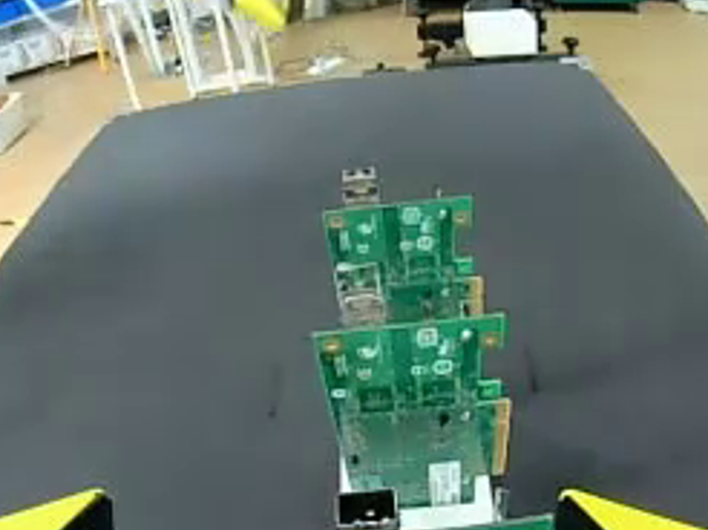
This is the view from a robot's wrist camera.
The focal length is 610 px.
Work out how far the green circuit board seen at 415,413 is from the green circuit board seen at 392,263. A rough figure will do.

My estimate is 8 centimeters.

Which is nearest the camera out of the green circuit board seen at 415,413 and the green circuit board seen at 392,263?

The green circuit board seen at 415,413 sits closer.

